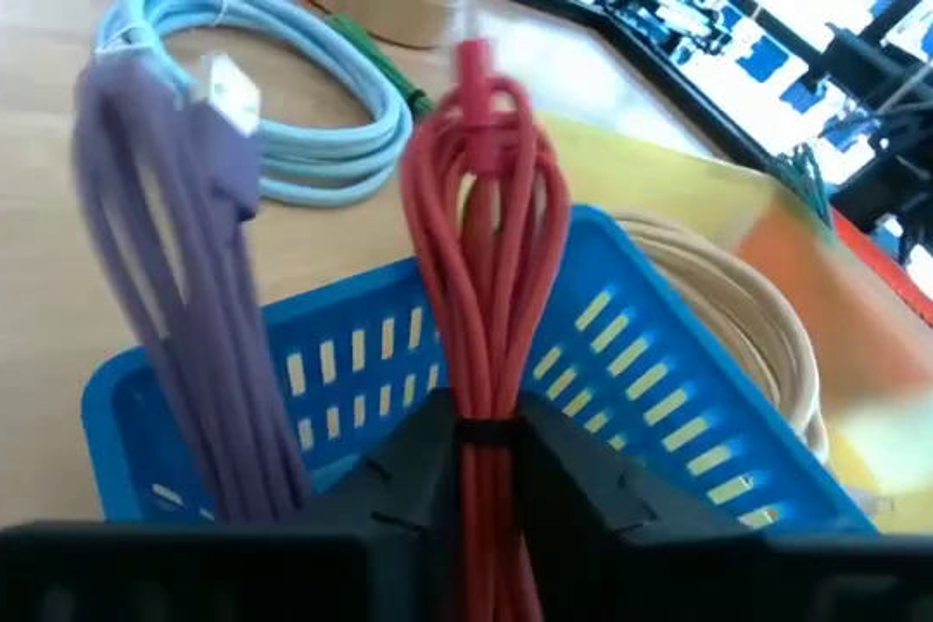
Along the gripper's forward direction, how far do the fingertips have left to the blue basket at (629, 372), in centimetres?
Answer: 3 centimetres
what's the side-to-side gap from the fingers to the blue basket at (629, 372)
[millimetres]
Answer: right: 40 millimetres
